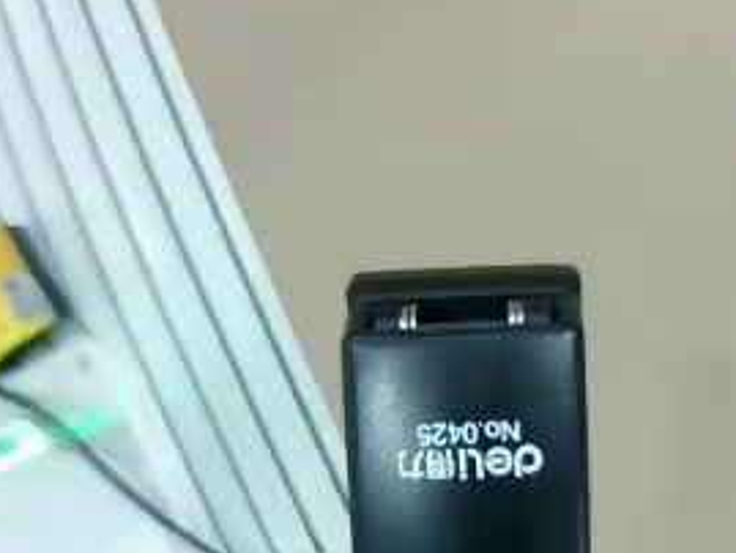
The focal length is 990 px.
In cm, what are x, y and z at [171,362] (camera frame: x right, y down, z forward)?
(-12.2, 5.1, 60.4)

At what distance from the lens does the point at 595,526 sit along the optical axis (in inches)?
15.23

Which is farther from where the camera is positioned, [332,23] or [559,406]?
[332,23]

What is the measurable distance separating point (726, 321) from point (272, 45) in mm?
218

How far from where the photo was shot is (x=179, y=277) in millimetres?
595

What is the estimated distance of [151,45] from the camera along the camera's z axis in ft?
1.93

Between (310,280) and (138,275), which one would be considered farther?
(138,275)

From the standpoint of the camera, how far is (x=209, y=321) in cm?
59.1

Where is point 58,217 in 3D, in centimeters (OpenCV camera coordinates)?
(-20.0, -4.1, 62.3)

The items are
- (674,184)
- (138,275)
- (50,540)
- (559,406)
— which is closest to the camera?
(559,406)

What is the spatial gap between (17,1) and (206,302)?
0.24 m

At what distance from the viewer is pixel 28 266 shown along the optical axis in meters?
0.61

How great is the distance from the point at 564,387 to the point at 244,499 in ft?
1.69

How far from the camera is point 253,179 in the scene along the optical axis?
0.42m

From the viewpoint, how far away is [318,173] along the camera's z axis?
41.3cm

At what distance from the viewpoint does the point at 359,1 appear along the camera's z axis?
1.312 feet

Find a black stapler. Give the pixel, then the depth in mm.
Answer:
[463, 496], 104 mm

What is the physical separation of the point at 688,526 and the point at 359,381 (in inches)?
12.15
